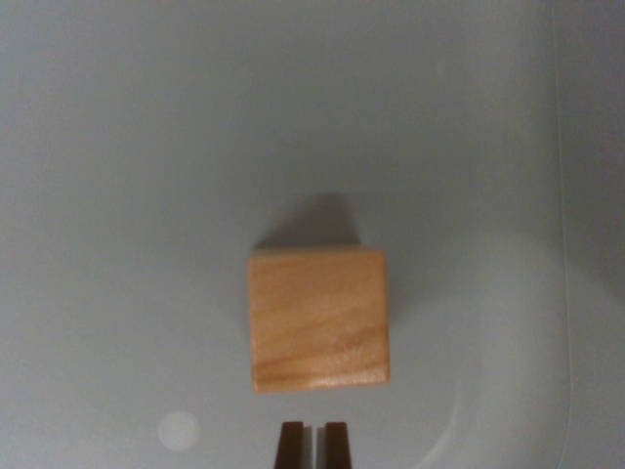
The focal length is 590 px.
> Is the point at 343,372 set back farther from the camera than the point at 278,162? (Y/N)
N
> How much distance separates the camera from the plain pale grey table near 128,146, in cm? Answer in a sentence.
The plain pale grey table near 128,146 is at a depth of 22 centimetres.
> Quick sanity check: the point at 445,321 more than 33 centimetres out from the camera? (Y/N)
N
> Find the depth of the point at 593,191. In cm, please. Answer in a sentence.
The point at 593,191 has a depth from the camera of 24 centimetres.
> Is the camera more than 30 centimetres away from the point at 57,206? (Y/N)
N
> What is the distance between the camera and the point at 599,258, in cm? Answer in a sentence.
The depth of the point at 599,258 is 24 centimetres.
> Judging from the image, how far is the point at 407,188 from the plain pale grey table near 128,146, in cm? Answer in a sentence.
A straight line from the point at 407,188 to the plain pale grey table near 128,146 would be 11 centimetres long.
